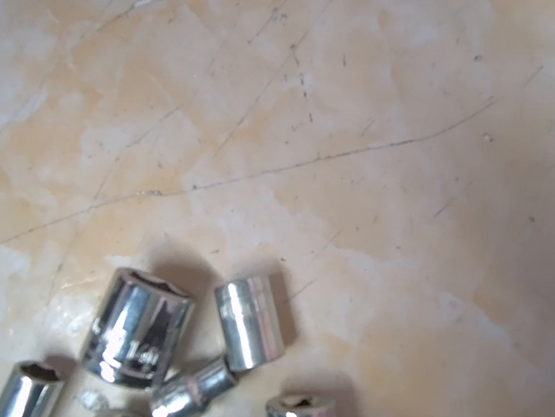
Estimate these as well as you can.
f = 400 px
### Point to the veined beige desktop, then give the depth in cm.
(466, 147), 10.7 centimeters

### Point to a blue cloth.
I can't spot any blue cloth.

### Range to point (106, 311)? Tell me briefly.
Approximately 8.9 centimeters.

